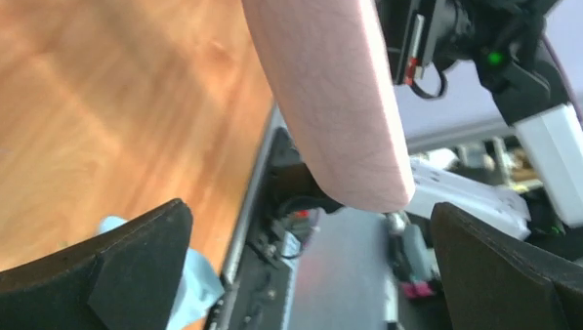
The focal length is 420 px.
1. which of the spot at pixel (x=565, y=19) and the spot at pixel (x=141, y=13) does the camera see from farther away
the spot at pixel (x=565, y=19)
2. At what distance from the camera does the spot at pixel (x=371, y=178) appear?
0.235 metres
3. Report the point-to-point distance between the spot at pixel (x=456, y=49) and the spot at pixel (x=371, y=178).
0.172 metres
